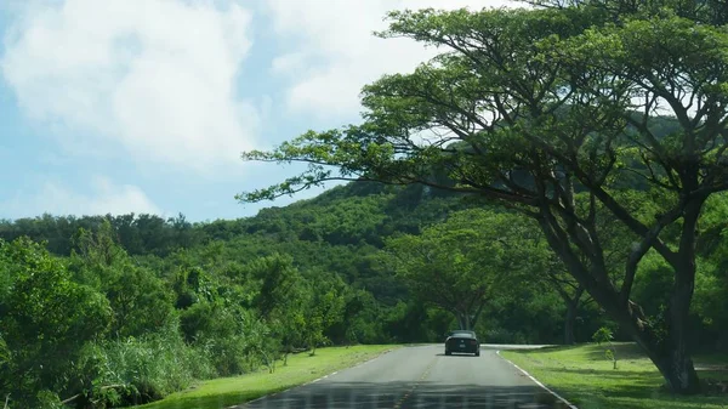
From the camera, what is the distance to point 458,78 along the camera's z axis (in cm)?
2586

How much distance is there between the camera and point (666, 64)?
21.6 m

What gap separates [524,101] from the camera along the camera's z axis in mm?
26234

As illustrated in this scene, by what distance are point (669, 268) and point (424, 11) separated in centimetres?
3026

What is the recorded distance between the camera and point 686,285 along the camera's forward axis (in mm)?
25469

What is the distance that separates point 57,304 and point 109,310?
3.12 metres

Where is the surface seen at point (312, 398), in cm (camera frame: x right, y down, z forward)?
(-126, 476, 2209)

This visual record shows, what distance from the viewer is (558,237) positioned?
28062 millimetres

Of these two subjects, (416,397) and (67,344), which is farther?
(67,344)

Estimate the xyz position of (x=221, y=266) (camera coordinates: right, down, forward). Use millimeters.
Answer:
(-9817, 4261, 62062)

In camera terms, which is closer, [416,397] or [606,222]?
[416,397]

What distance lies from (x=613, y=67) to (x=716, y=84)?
94.8 inches

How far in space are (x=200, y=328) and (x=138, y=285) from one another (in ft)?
24.7

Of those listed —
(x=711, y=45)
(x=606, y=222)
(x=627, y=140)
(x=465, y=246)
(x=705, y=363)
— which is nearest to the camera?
(x=711, y=45)

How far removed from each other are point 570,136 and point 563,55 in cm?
246

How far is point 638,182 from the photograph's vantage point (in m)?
55.2

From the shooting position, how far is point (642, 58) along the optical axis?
2117 centimetres

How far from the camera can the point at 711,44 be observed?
20.0 meters

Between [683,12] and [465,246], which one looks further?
[465,246]

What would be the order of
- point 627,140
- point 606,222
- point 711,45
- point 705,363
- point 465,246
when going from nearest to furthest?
point 711,45
point 627,140
point 705,363
point 606,222
point 465,246

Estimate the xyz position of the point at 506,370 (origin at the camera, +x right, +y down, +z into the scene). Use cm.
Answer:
(552, 643, 3488)

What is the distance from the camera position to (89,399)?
27.1m

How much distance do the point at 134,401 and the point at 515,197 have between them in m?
13.1
